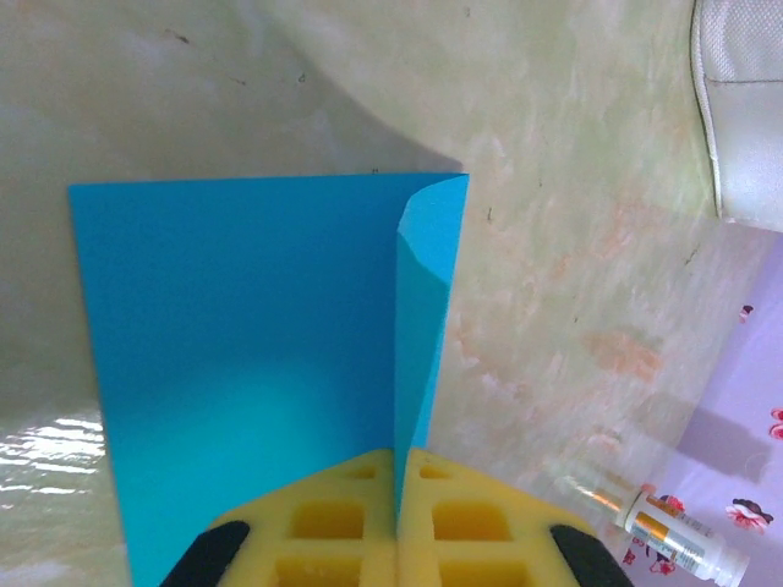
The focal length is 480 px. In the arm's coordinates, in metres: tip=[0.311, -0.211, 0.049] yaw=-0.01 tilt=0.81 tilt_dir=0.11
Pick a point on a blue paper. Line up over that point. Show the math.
Blue paper: pixel (253, 305)
Where the gripper would land: (297, 375)
Offset right in the picture: about -0.008 m
Offset up in the picture: about 0.022 m
Picture right, in the arm's axes = (cos(yaw), sin(yaw)) = (cos(-0.01), sin(-0.01)) = (1.000, -0.010)
Picture up, in the arm's axes = (-sin(yaw), cos(yaw)) = (0.010, 1.000)
Move = offset right * picture right + offset up * picture up = -0.008 * (1.000, -0.010) + 0.022 * (0.010, 1.000) = (-0.008, 0.022) m
New position = tip + move = (0.311, -0.211) + (-0.008, 0.022) = (0.303, -0.189) m
Distance to move = sqrt((-0.008)^2 + 0.022^2) = 0.023 m
Lined up already (within 0.02 m)? 0.023 >= 0.02, so no
